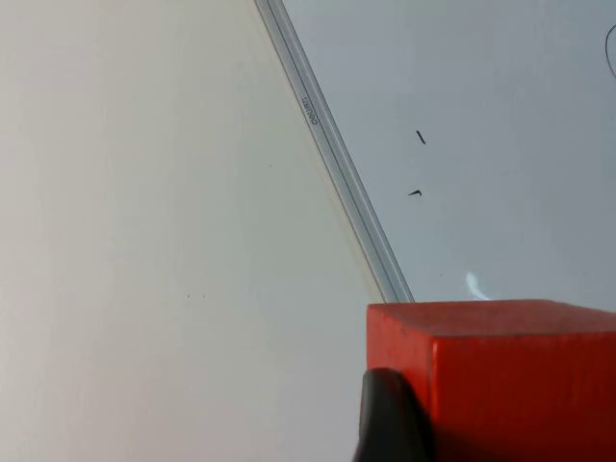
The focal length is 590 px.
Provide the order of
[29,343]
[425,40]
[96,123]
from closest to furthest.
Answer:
[29,343] → [96,123] → [425,40]

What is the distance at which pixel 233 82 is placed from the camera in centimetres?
43.4

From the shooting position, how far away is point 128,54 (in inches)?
17.07

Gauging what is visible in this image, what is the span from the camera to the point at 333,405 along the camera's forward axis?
1.237 ft

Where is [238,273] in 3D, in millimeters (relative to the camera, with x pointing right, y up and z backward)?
(-49, -22, -396)

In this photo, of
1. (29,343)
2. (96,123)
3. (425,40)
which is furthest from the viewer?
(425,40)

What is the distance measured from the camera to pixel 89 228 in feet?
1.30

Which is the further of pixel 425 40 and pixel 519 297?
pixel 425 40

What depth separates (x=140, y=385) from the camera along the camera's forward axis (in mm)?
371

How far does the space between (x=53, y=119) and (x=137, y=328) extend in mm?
160

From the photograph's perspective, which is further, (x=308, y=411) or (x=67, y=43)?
(x=67, y=43)

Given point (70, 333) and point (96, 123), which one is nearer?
point (70, 333)

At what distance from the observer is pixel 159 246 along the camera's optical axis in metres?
0.40

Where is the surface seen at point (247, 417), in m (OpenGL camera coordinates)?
(-0.040, -0.110, -0.371)

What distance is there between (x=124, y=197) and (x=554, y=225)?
29.9cm

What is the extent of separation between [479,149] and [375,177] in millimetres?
80

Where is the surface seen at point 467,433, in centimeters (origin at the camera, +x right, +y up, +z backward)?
(2.8, -3.4, -10.7)

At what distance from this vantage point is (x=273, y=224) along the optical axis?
407 millimetres

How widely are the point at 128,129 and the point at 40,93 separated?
0.07 metres

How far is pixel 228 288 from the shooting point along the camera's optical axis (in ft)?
1.29

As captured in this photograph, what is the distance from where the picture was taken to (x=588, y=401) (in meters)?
0.11

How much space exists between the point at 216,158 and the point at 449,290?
0.18 m

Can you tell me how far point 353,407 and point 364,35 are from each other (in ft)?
0.89
